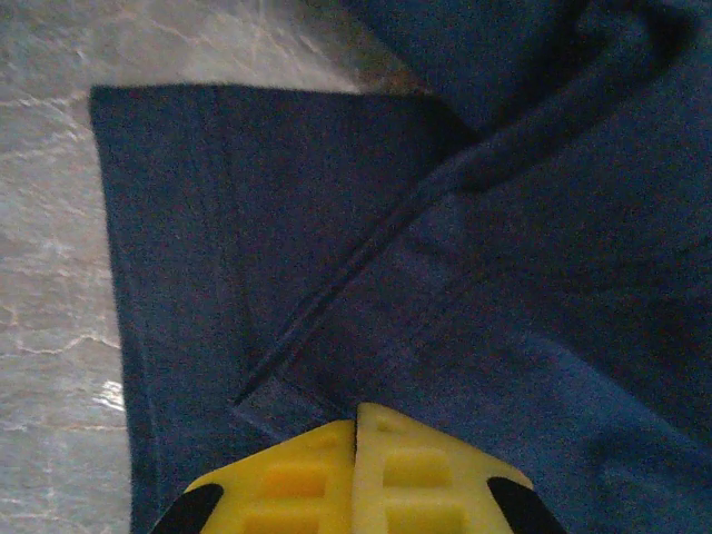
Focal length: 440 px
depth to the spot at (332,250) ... 98 millimetres
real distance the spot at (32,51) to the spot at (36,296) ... 51 millimetres
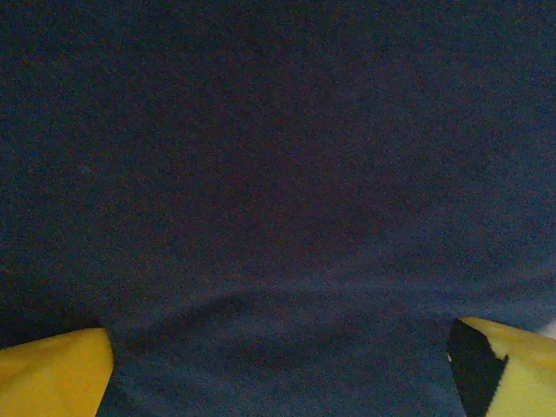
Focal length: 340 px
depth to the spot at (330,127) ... 88 millimetres
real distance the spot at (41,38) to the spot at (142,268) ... 58 millimetres
